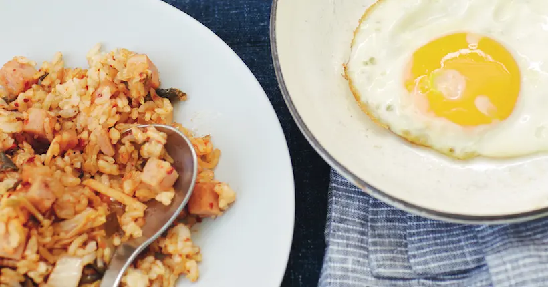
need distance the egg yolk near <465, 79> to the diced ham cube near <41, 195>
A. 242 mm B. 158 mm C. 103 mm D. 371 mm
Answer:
B
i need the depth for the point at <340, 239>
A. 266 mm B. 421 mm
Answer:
A
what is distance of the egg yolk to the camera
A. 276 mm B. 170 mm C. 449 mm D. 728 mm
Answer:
A
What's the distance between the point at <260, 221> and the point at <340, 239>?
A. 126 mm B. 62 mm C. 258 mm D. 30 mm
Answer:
D
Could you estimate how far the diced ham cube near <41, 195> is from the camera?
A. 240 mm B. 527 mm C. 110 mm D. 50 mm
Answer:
A
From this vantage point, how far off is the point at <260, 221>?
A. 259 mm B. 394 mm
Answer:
A
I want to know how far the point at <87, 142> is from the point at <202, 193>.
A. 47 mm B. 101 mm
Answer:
A
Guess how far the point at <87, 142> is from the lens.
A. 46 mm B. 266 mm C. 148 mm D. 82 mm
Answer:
B
